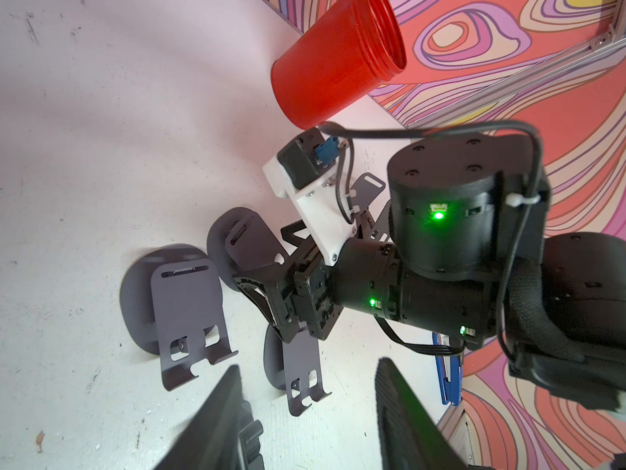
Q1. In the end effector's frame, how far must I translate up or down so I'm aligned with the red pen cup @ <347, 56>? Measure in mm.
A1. up by 120

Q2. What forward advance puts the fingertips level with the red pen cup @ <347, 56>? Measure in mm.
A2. 300

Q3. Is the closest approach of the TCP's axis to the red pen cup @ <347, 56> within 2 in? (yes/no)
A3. no

